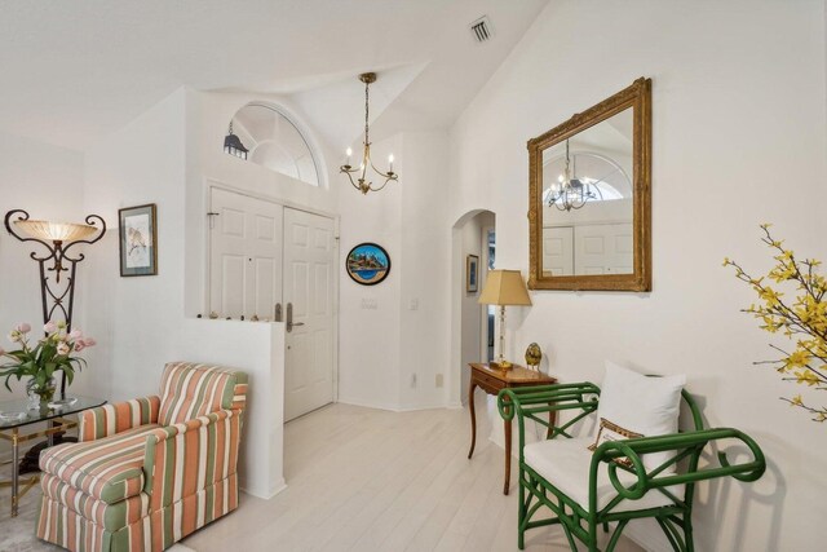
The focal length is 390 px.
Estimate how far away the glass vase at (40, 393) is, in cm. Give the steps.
Edges: (33, 379), (33, 409)
True size ~ 19.1 cm
Size in pixels = 409 - 379 = 30 px
Distance = focal length * true size / size in pixels = 390 * 19.1 / 30 = 248.3 cm
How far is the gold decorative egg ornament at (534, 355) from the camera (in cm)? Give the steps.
Edges: (537, 343), (531, 369)
True size ~ 18.4 cm
Size in pixels = sqrt((537 - 531)**2 + (369 - 343)**2) = 27 px
Distance = focal length * true size / size in pixels = 390 * 18.4 / 27 = 265.8 cm
